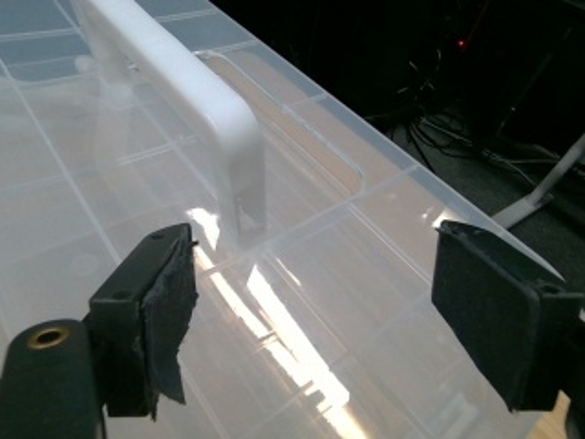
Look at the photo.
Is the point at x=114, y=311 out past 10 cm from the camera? no
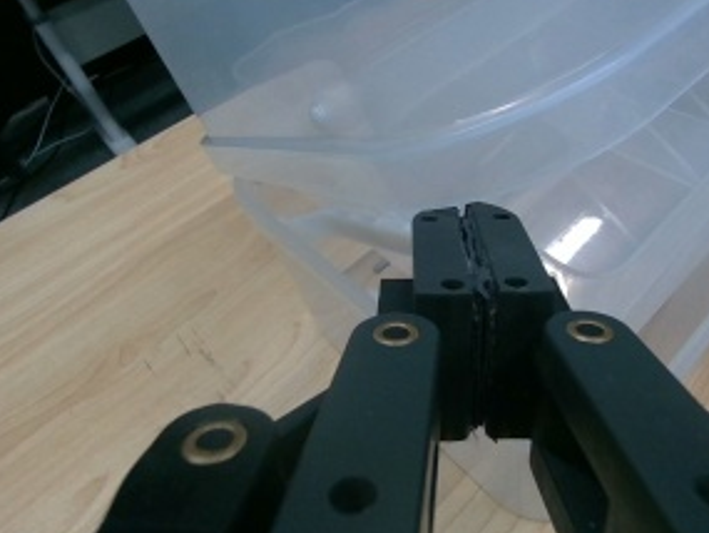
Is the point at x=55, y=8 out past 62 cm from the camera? yes
